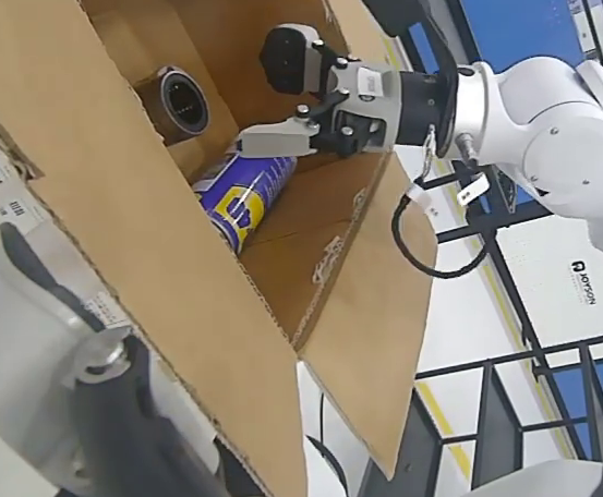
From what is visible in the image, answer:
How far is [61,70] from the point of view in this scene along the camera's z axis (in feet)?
0.623

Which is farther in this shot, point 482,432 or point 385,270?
point 482,432

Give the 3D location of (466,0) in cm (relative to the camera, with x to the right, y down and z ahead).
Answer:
(93.4, -144.3, 282.0)

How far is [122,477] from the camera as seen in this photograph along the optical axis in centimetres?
7.2

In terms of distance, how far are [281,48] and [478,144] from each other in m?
0.175

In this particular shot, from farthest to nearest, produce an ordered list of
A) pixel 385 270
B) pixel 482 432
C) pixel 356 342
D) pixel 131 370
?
pixel 482 432 → pixel 385 270 → pixel 356 342 → pixel 131 370

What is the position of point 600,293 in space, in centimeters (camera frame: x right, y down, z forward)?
(207.0, 33.6, 337.1)

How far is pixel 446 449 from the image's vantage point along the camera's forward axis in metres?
2.218

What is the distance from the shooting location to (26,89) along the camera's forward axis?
16.5 cm

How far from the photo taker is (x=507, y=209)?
3.470 feet

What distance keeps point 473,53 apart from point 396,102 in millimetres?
1019

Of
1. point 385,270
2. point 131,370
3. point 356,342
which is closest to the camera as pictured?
point 131,370

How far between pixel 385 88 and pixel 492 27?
2.933 m

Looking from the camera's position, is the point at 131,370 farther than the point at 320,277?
No

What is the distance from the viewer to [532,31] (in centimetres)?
276.7

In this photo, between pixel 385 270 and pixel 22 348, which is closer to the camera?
pixel 22 348

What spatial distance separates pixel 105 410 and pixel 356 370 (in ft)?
0.945

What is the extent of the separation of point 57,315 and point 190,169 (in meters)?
0.424

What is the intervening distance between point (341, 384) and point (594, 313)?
148.38 inches

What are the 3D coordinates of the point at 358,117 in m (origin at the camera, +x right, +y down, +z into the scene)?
(0.038, -0.091, 0.360)

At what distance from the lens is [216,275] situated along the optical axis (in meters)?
0.247

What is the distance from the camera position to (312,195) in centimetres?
50.6

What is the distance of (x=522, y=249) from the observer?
3.427 metres
